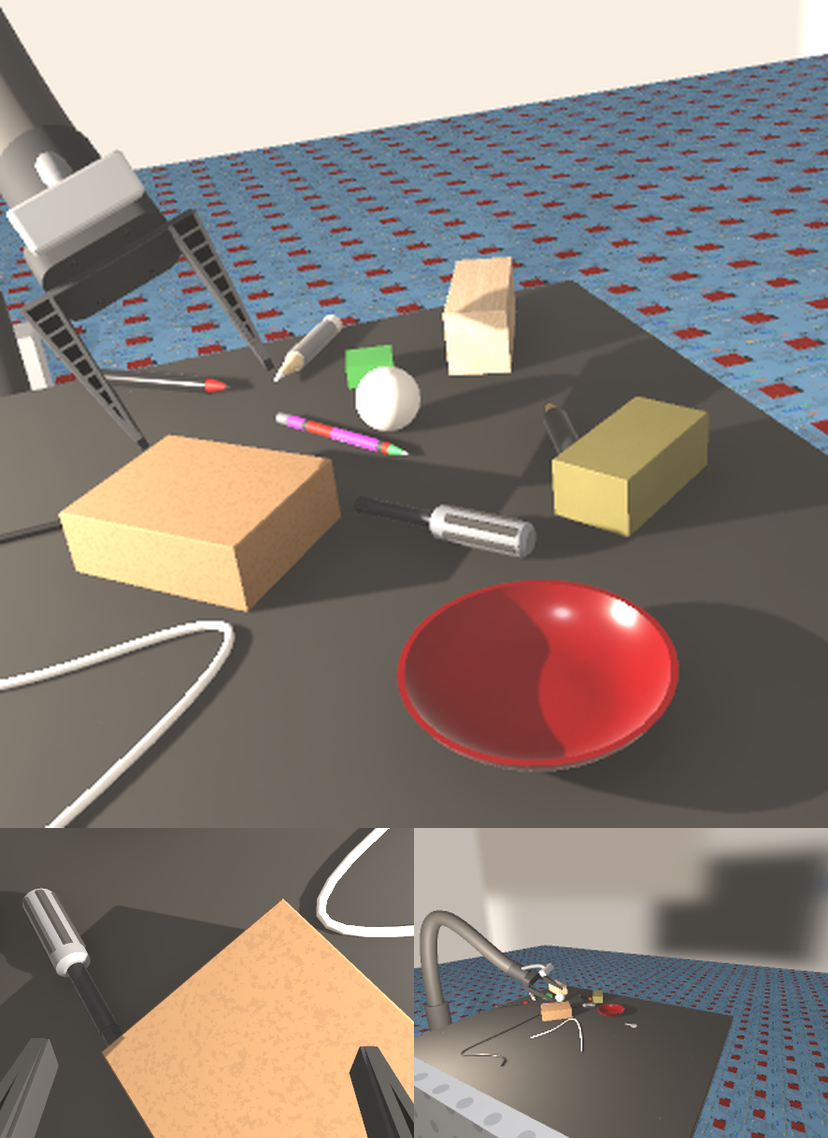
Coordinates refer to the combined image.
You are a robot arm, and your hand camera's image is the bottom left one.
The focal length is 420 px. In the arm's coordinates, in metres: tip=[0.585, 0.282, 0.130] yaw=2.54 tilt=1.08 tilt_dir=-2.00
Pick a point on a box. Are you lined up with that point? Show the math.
Box: at (287, 1089)
Spot straight below the gripper: (246, 1078)
Gap right in the picture ~ 0.014 m
Gap up in the picture ~ -0.004 m
Picture right, in the arm's axes = (cos(yaw), sin(yaw)) = (cos(2.54), sin(2.54)) = (-0.824, 0.566)
Picture up, in the arm's axes = (-sin(yaw), cos(yaw)) = (-0.566, -0.824)
Move = gap right * picture right + gap up * picture up = 0.014 * (-0.824, 0.566) + (-0.004) * (-0.566, -0.824) = (-0.009, 0.011) m
Target = tip + move = (0.585, 0.282) + (-0.009, 0.011) = (0.576, 0.293) m
Distance to move = sqrt((-0.009)**2 + 0.011**2) = 0.014 m
Lined up (within 0.02 m)? 0.014 < 0.02, so yes
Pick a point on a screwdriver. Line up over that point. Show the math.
Screwdriver: at (68, 955)
Spot straight below the gripper: (246, 1078)
Gap right in the picture ~ -0.096 m
Gap up in the picture ~ 0.065 m
Picture right, in the arm's axes = (cos(yaw), sin(yaw)) = (cos(2.54), sin(2.54)) = (-0.824, 0.566)
Picture up, in the arm's axes = (-sin(yaw), cos(yaw)) = (-0.566, -0.824)
Move = gap right * picture right + gap up * picture up = -0.096 * (-0.824, 0.566) + 0.065 * (-0.566, -0.824) = (0.042, -0.108) m
Target = tip + move = (0.585, 0.282) + (0.042, -0.108) = (0.627, 0.174) m
Distance to move = sqrt(0.042**2 + (-0.108)**2) = 0.116 m
Lined up to begin with (within 0.02 m)? 0.116 >= 0.02, so no
